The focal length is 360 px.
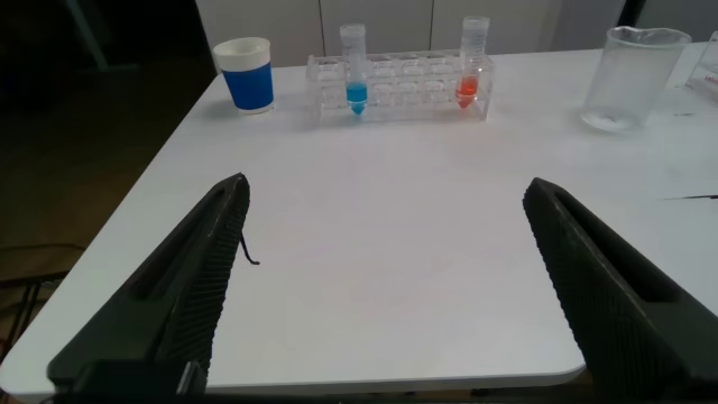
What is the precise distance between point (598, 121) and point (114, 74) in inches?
132.60

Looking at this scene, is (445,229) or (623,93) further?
(623,93)

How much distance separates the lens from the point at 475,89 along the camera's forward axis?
0.473m

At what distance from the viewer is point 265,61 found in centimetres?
49.8

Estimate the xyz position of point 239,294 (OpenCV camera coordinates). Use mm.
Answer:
(-93, 78, 300)

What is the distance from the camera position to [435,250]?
322mm

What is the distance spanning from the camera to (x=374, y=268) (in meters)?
0.312

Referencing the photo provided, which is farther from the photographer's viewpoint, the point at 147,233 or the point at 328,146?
the point at 328,146

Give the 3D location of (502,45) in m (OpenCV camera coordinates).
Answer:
(0.486, -0.503, 1.169)

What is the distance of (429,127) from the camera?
48.2cm

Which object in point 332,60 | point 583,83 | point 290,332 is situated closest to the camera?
point 290,332

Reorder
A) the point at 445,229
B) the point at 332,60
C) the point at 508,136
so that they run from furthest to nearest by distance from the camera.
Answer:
the point at 332,60 → the point at 508,136 → the point at 445,229

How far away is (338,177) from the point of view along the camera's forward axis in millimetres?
411

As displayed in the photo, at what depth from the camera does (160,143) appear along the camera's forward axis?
202.2 cm

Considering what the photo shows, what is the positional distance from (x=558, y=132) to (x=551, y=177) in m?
0.100

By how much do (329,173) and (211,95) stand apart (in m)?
0.308

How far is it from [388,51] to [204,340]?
143.3 cm

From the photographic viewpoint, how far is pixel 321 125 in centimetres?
50.2

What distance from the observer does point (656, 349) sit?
0.063 meters

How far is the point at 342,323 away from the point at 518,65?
1.849ft

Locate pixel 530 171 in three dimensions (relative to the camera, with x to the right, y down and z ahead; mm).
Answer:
(197, -33, 400)

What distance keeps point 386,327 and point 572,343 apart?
131mm

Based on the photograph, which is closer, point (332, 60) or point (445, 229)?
point (445, 229)
